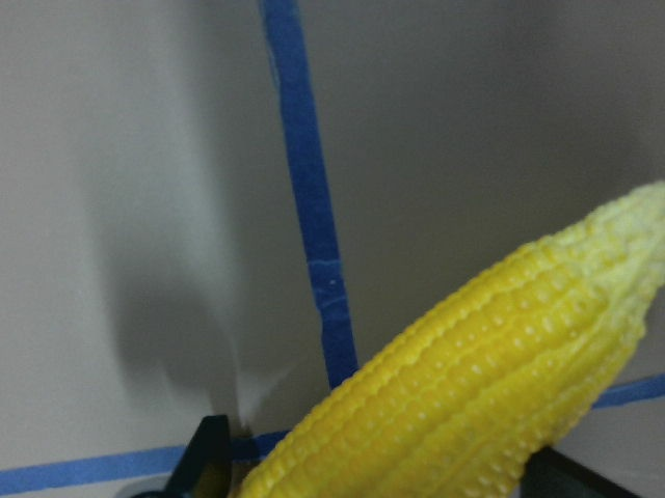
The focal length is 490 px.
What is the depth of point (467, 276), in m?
0.16
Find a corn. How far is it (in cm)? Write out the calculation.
Position in the image: (493, 376)
Edges: (428, 313), (542, 446)
Size in pixels = √((542 − 428)² + (446 − 313)²) = 175 px
Physical size ≈ 4.4 cm
Depth = focal length × physical size ÷ size in pixels = 490 × 4.4 ÷ 175 = 12.3 cm
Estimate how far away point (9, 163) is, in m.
0.14
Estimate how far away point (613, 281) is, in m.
0.12
